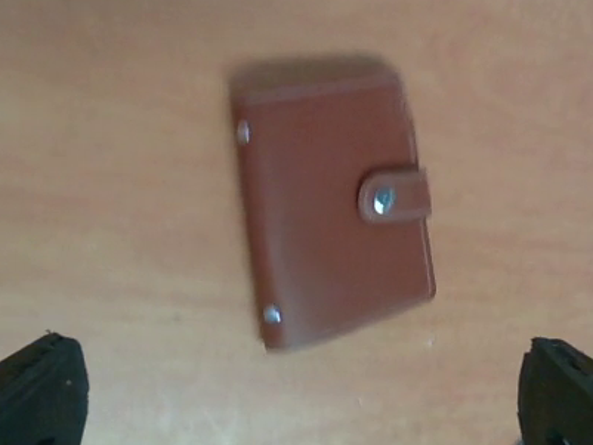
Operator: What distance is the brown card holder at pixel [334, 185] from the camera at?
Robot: 0.236m
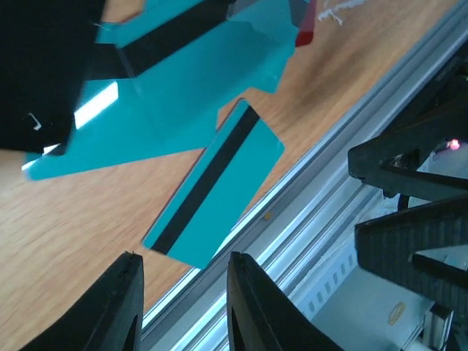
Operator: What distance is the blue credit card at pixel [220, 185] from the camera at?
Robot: 0.182m
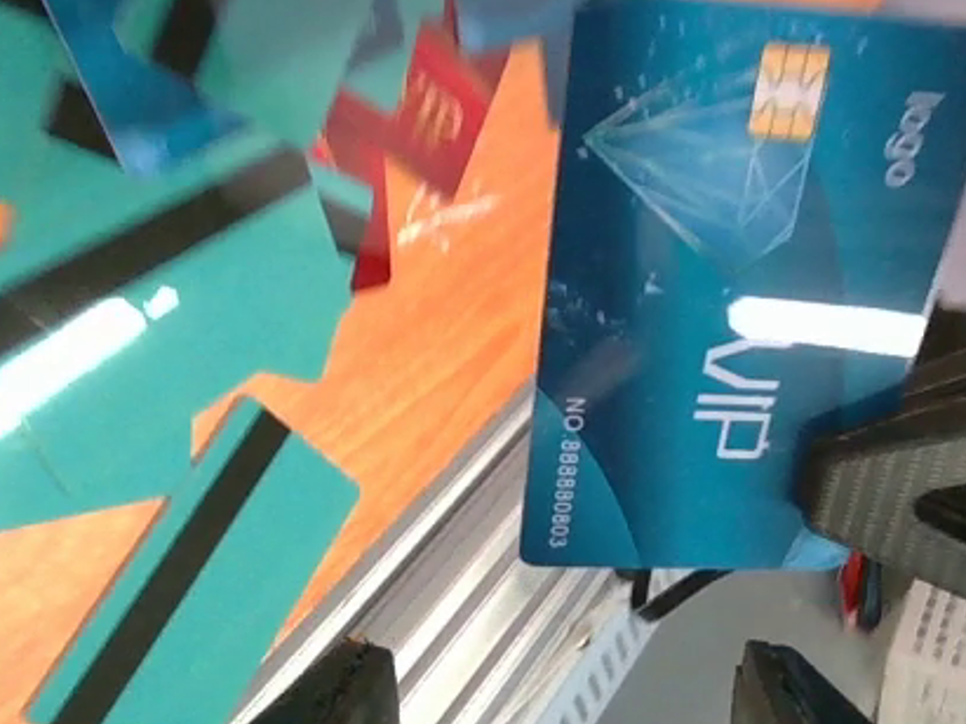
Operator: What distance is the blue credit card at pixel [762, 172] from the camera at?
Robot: 0.117m
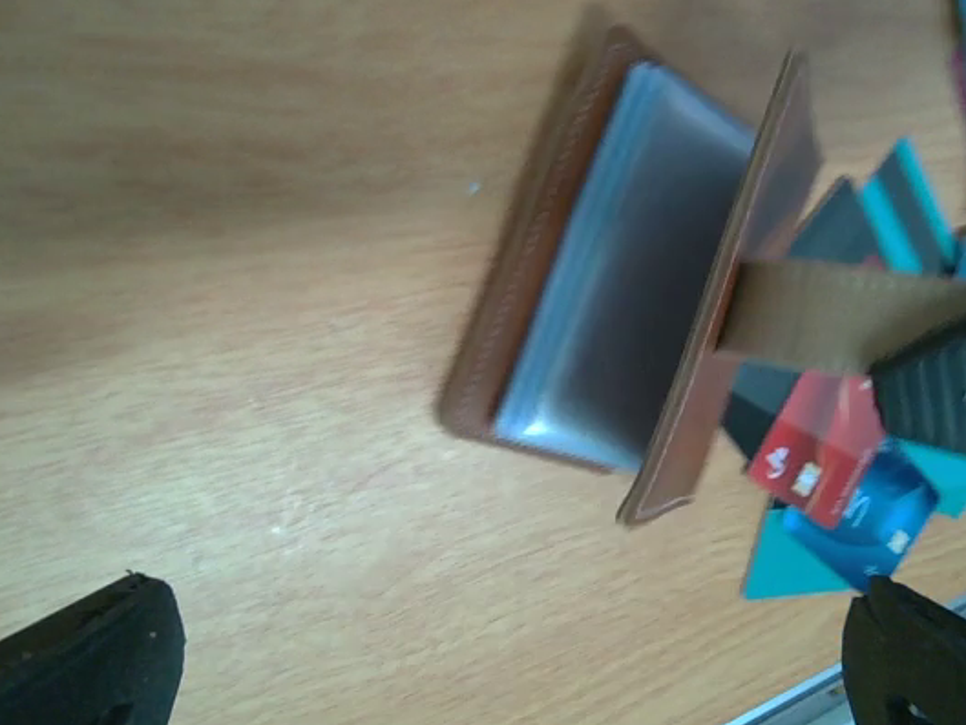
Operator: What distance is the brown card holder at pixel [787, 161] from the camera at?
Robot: 0.158m
